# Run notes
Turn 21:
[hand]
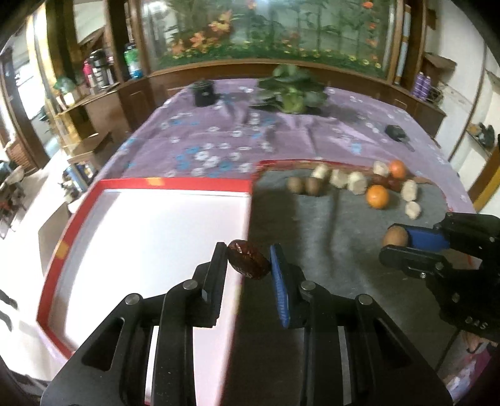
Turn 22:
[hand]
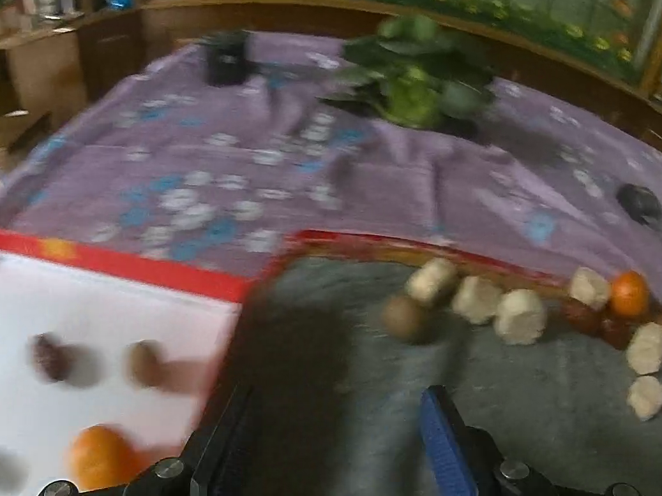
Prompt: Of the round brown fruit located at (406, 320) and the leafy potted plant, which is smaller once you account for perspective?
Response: round brown fruit

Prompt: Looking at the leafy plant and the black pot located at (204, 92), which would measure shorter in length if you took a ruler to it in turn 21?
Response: black pot

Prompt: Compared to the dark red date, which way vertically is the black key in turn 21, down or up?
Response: up

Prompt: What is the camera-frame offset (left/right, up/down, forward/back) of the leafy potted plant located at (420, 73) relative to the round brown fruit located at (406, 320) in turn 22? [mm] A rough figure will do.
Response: 43 right, 226 up, 123 forward

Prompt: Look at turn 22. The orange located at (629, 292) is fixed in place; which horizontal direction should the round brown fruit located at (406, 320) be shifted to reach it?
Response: right

